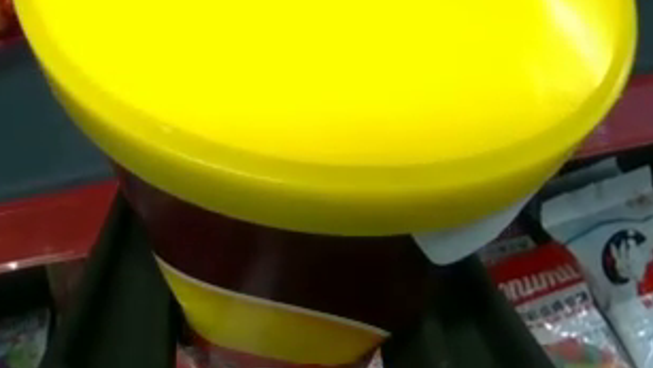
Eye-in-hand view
What's the camera depth reading for the point at x=537, y=220?
a. 81.6cm
b. 39.3cm
Answer:
a
Could you figure out which of the point at x=549, y=213 and the point at x=79, y=179 is farther away?
a. the point at x=549, y=213
b. the point at x=79, y=179
Answer:
a
please estimate depth for the point at x=634, y=281
a. 39.8cm
b. 75.6cm
c. 20.9cm
d. 143.5cm
Answer:
b
Tell me the distance between the camera and the point at x=43, y=324.
a. 76.5cm
b. 161.4cm
Answer:
a
the depth at the point at x=52, y=128?
a. 174.1cm
b. 18.7cm
c. 82.8cm
d. 39.4cm
Answer:
d
Distance from the point at x=52, y=128 to the point at x=43, y=324?
a. 16.6cm
b. 45.4cm
c. 27.5cm
Answer:
b
Tell me how far into the scene the point at x=9, y=141 sits, measured from the camera.
a. 38.8cm
b. 84.2cm
Answer:
a
